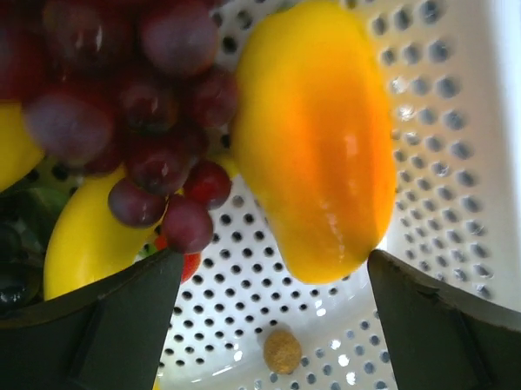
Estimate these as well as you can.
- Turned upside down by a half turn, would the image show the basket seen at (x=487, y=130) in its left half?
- yes
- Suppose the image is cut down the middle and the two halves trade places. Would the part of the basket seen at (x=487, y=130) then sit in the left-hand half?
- yes
